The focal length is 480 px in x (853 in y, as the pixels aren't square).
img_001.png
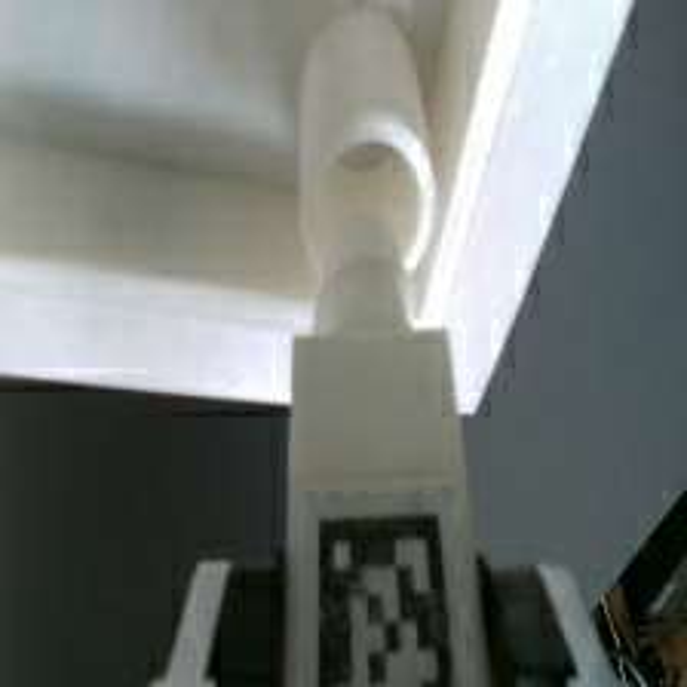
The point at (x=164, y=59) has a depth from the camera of 0.125m.
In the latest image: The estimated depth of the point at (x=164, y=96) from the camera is 0.129m.
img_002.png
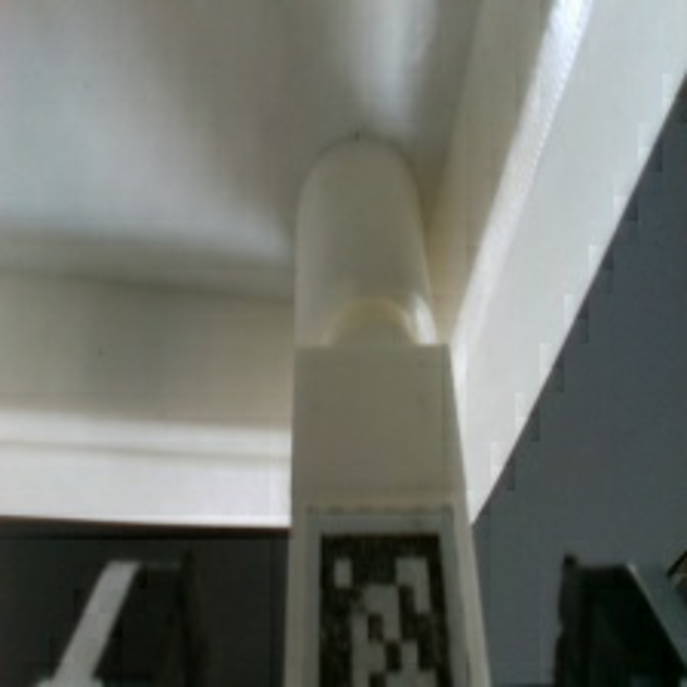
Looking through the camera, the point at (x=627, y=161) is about 0.091m away.
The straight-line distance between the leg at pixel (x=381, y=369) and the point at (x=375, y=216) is 0.024m.
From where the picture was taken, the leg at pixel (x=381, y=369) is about 0.093m away.
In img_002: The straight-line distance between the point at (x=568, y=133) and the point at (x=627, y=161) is 0.013m.
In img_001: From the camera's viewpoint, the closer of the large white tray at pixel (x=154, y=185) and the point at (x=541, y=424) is the large white tray at pixel (x=154, y=185).
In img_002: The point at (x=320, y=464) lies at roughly 0.077m from the camera.
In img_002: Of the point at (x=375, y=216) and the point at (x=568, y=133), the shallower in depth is the point at (x=568, y=133).
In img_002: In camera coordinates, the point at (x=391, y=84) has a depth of 0.112m.
